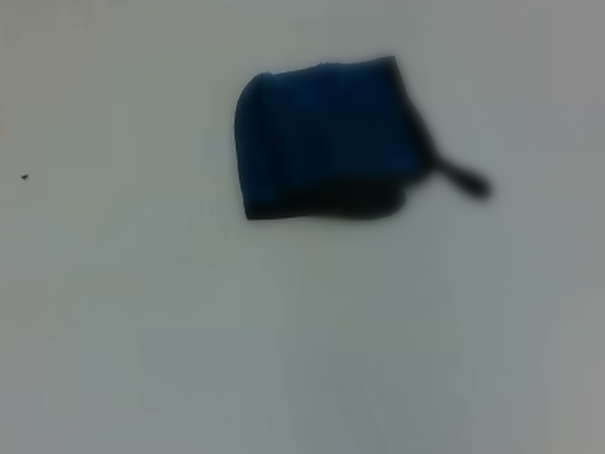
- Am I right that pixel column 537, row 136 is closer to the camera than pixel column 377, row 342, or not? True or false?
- False.
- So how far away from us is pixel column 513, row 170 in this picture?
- 616 mm.
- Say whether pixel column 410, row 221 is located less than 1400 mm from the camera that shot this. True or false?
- True.
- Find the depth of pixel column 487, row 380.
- 525 mm.
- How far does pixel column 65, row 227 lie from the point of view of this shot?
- 567 mm.
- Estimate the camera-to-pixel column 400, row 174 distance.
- 593 mm.
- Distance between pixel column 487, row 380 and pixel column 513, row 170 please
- 157 mm.
